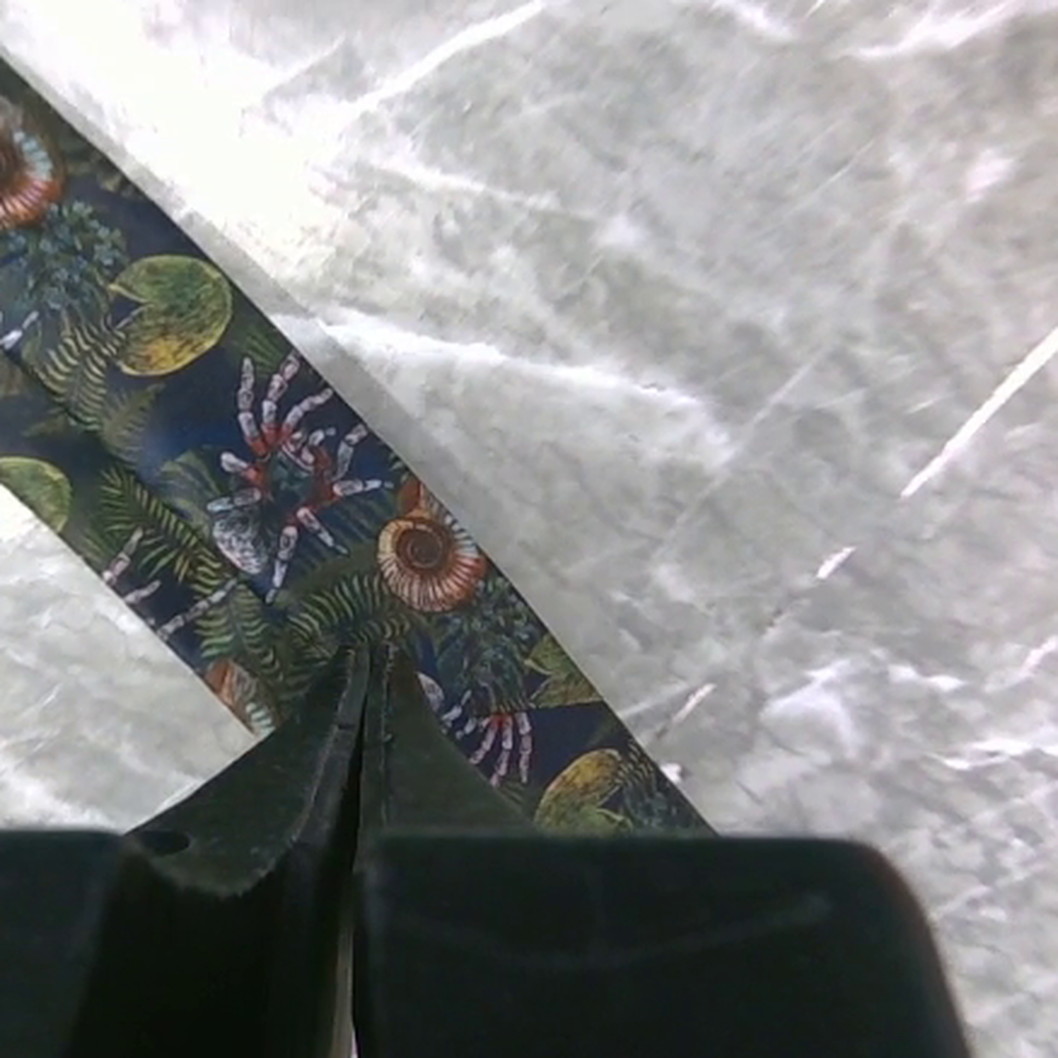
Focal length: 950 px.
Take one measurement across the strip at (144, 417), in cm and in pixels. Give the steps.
Physical span ≈ 5.3 cm
Edge pixels: (48, 523), (250, 302)
Span in pixels = sqrt((250 - 48)^2 + (523 - 302)^2) = 299 px
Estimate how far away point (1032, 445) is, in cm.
19.9
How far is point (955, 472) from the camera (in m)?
0.197
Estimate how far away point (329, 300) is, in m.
0.172
